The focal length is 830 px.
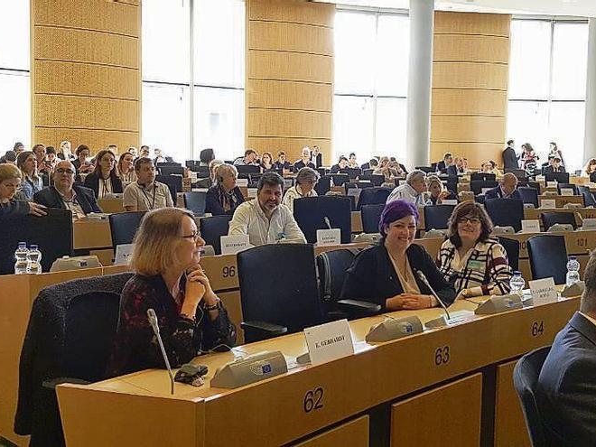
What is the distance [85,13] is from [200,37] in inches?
140

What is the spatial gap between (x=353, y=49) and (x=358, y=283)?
57.3ft

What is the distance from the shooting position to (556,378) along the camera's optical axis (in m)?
2.02

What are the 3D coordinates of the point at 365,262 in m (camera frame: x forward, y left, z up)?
(4.48, -0.36, -0.21)

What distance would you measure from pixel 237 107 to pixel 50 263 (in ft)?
49.4

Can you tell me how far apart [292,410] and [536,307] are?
5.66 ft

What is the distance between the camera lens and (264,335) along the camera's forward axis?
3.87 m

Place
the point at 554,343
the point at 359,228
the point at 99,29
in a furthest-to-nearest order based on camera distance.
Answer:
the point at 99,29 → the point at 359,228 → the point at 554,343

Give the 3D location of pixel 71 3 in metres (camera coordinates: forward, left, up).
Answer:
(15.34, 4.17, 4.06)

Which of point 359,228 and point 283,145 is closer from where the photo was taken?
point 359,228

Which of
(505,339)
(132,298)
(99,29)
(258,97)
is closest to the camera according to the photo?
(132,298)

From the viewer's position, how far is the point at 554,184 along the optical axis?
14.3 metres

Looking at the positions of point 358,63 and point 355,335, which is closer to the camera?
point 355,335

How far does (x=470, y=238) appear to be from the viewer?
191 inches

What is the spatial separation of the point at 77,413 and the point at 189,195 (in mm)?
6027

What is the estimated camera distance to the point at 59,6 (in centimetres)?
1520

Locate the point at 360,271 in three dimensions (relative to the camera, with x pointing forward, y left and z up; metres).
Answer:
(4.46, -0.34, -0.26)

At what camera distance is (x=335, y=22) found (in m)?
20.5

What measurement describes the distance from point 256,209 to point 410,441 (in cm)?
332

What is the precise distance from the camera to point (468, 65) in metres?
22.0

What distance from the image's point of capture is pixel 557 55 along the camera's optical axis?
22.7 metres

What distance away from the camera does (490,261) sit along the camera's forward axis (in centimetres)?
479

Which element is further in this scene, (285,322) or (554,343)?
(285,322)
